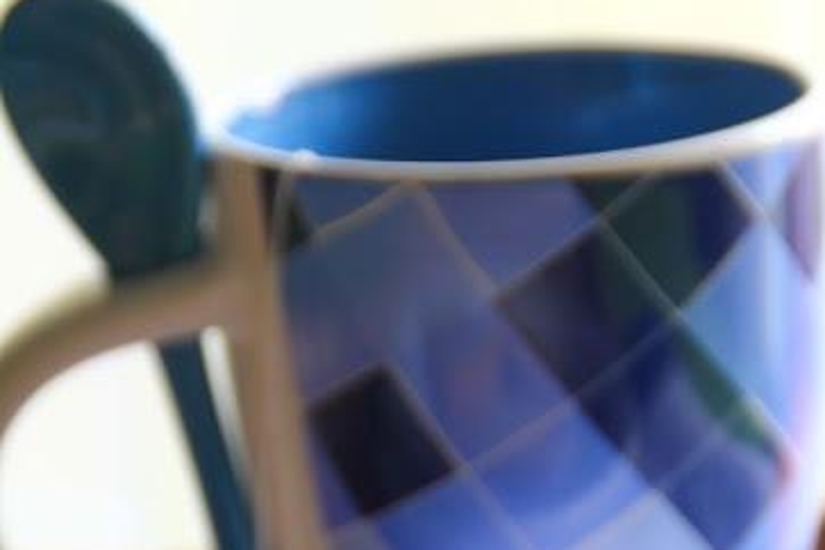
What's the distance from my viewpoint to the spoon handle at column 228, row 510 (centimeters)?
44.1 cm
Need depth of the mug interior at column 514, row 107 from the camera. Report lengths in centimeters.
46.1 cm
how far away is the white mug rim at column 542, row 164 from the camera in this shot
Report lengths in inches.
15.9 in
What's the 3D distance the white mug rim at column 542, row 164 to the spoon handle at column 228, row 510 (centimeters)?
7.0 cm
